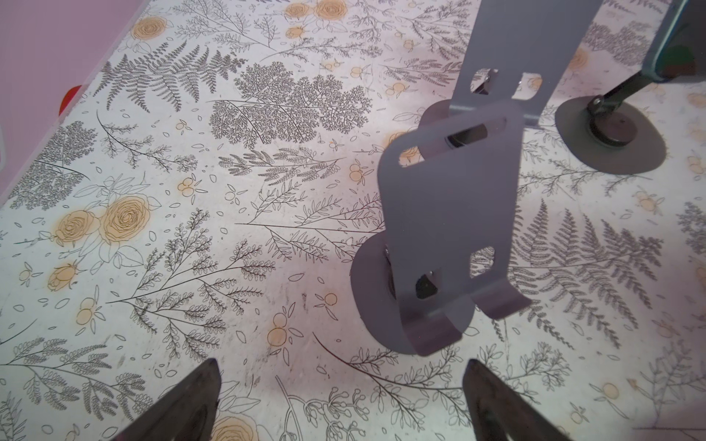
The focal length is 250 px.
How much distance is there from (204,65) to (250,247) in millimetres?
211

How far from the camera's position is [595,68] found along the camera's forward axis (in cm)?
24.8

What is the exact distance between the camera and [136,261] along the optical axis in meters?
0.189

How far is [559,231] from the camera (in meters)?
0.187

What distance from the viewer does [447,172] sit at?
89 millimetres

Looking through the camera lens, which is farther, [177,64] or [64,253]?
[177,64]

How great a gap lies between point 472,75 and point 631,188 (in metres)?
0.166

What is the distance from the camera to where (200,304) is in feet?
0.577

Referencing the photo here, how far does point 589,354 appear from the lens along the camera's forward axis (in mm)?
156

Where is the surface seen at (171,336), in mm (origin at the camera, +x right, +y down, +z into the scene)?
(-116, 67, 168)

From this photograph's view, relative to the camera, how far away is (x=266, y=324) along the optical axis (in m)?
0.169

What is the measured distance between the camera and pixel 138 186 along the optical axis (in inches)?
8.41

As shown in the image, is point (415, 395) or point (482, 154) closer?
point (482, 154)

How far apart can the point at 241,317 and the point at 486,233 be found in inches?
6.18

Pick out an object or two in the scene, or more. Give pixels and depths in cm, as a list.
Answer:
- empty grey stand [446, 229]: 10.0 cm

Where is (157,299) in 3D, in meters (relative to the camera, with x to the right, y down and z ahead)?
(-0.134, 0.045, 0.178)

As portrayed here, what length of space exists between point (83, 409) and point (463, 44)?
1.412ft

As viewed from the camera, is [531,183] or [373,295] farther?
[531,183]
